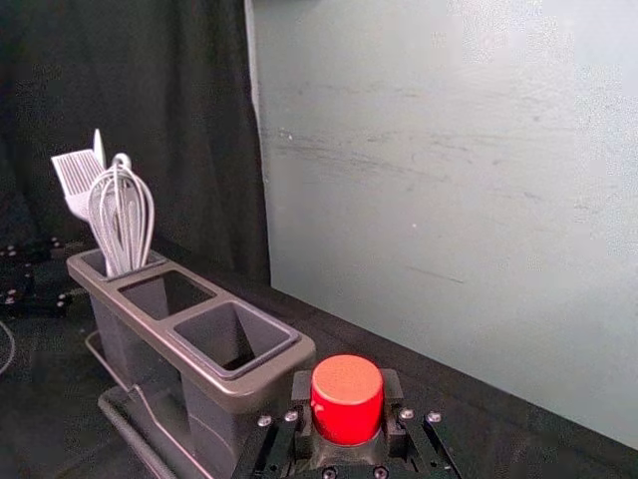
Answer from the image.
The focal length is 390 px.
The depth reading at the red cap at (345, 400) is 13.4 centimetres.
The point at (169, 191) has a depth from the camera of 91.9 centimetres.
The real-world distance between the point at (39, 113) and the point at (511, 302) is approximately 92.5 centimetres.
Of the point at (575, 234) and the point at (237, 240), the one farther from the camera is the point at (237, 240).
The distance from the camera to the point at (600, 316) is 59.7 centimetres.
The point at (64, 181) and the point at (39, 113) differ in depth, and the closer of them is the point at (64, 181).
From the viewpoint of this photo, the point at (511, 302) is 68.1 centimetres away.
